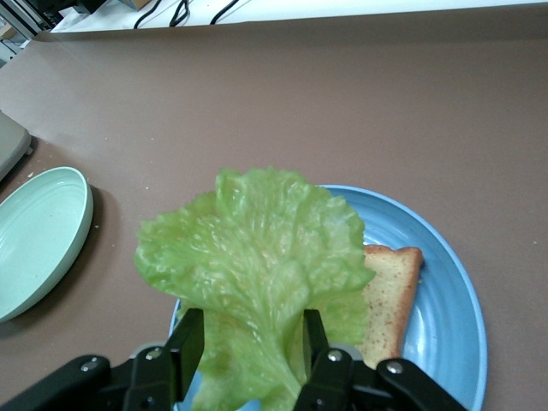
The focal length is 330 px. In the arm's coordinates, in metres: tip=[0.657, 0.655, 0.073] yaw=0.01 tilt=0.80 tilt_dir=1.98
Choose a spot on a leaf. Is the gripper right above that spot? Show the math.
Leaf: pixel (256, 249)
Spot straight below the gripper: (254, 327)
Gap right in the picture ≈ 0.014 m
Gap up in the picture ≈ 0.028 m
Picture right, in the arm's axes = (cos(yaw), sin(yaw)) = (cos(0.01), sin(0.01)) = (1.000, 0.010)
Picture up, in the arm's axes = (-sin(yaw), cos(yaw)) = (-0.010, 1.000)
Move = gap right * picture right + gap up * picture up = 0.014 * (1.000, 0.010) + 0.028 * (-0.010, 1.000) = (0.014, 0.028) m
New position = tip + move = (0.657, 0.655) + (0.014, 0.028) = (0.671, 0.683) m
Length of the move = sqrt(0.014^2 + 0.028^2) = 0.031 m
Lined up (within 0.02 m)? 0.031 >= 0.02, so no
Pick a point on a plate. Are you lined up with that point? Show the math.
Plate: pixel (444, 307)
Spot straight below the gripper: (254, 327)
Gap right in the picture ≈ 0.093 m
Gap up in the picture ≈ 0.014 m
Picture right, in the arm's axes = (cos(yaw), sin(yaw)) = (cos(0.01), sin(0.01)) = (1.000, 0.010)
Picture up, in the arm's axes = (-sin(yaw), cos(yaw)) = (-0.010, 1.000)
Move = gap right * picture right + gap up * picture up = 0.093 * (1.000, 0.010) + 0.014 * (-0.010, 1.000) = (0.093, 0.015) m
New position = tip + move = (0.657, 0.655) + (0.093, 0.015) = (0.750, 0.670) m
Length of the move = sqrt(0.093^2 + 0.015^2) = 0.094 m
Lined up (within 0.02 m)? 0.094 >= 0.02, so no
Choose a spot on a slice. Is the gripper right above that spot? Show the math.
Slice: pixel (390, 291)
Spot straight below the gripper: (254, 327)
Gap right in the picture ≈ 0.065 m
Gap up in the picture ≈ 0.024 m
Picture right, in the arm's axes = (cos(yaw), sin(yaw)) = (cos(0.01), sin(0.01)) = (1.000, 0.010)
Picture up, in the arm's axes = (-sin(yaw), cos(yaw)) = (-0.010, 1.000)
Move = gap right * picture right + gap up * picture up = 0.065 * (1.000, 0.010) + 0.024 * (-0.010, 1.000) = (0.065, 0.025) m
New position = tip + move = (0.657, 0.655) + (0.065, 0.025) = (0.722, 0.680) m
Length of the move = sqrt(0.065^2 + 0.025^2) = 0.070 m
Lined up (within 0.02 m)? 0.070 >= 0.02, so no
